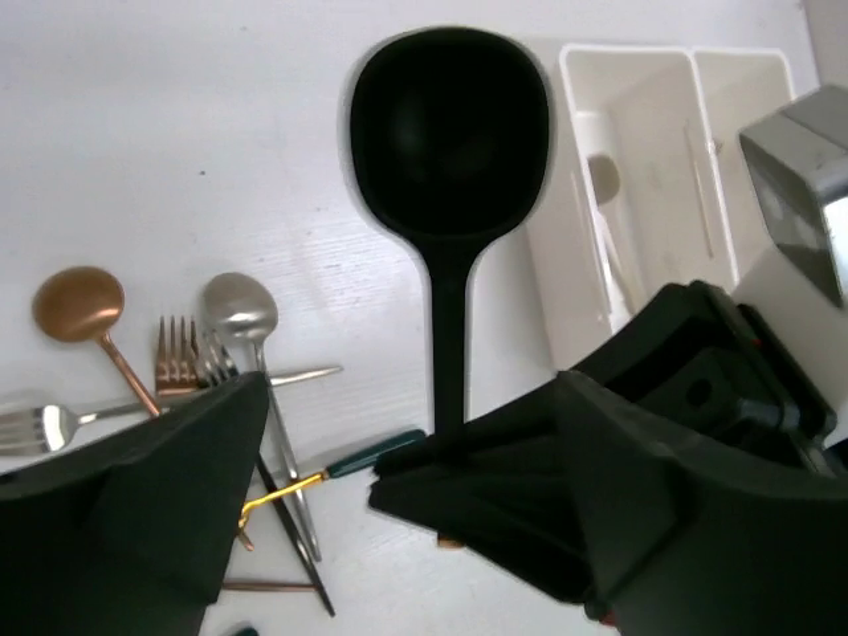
Align with the black spoon @ (448, 126): left or right?
Answer: right
how much further forward from fingertips to the silver spoon @ (603, 179)
Answer: 0.33 m
How far is it, along the gripper's heading, from the fingertips to the black spoon @ (448, 126)?
Answer: 0.03 m
State the lateral offset of the silver spoon @ (603, 179) with respect to the gripper tips.
Answer: 0.17 m to the right
